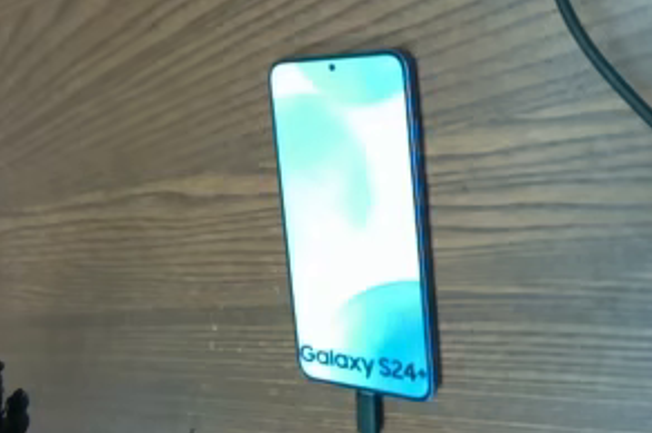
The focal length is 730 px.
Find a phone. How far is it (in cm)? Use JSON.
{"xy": [344, 97], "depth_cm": 32.6}
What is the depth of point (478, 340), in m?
0.32
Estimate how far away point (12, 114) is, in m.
0.47
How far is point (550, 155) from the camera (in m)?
0.29
